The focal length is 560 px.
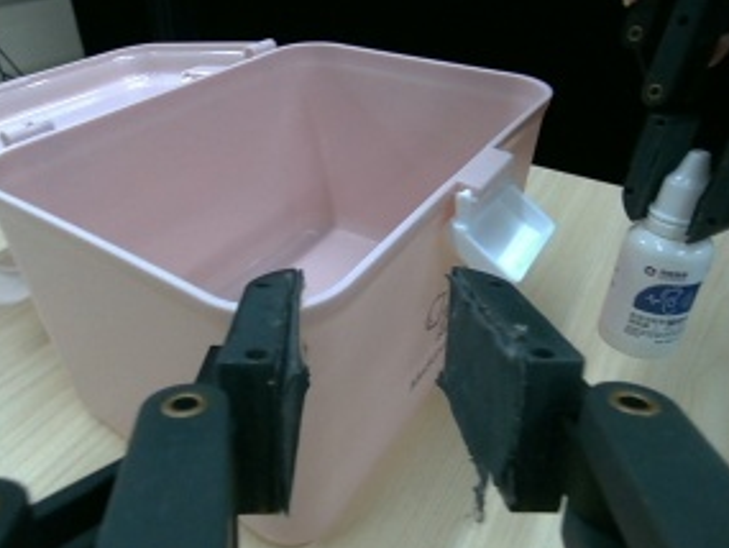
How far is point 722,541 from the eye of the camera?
0.162ft

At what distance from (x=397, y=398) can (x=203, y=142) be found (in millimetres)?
170

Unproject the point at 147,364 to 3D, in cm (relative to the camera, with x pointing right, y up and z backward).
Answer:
(-7.3, -3.0, -18.1)

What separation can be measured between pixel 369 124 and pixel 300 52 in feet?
0.19

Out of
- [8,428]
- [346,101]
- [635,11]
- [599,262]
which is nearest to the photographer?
[635,11]

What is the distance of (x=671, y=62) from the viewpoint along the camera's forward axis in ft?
0.64

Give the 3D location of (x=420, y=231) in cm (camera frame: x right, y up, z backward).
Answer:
(1.7, 1.3, -17.7)

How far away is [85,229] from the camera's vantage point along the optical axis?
24.4cm

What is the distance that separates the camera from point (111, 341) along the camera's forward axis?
0.19 meters

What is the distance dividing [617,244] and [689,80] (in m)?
0.21

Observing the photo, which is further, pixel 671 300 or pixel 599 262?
pixel 599 262

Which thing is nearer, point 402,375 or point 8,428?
point 402,375

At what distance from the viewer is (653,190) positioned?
8.41 inches

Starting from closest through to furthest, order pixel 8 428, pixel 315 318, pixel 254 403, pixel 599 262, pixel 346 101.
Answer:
1. pixel 254 403
2. pixel 315 318
3. pixel 8 428
4. pixel 346 101
5. pixel 599 262

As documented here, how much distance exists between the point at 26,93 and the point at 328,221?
0.715 feet

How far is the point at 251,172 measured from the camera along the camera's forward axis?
0.33 m

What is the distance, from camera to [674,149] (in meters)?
0.20

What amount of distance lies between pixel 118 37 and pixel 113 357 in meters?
1.39

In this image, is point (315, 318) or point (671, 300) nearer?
point (315, 318)

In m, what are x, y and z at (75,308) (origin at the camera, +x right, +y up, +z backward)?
(-0.103, -0.012, -0.192)

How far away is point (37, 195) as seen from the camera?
0.716 feet

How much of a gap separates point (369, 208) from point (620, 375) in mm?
182

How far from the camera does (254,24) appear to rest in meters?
1.21
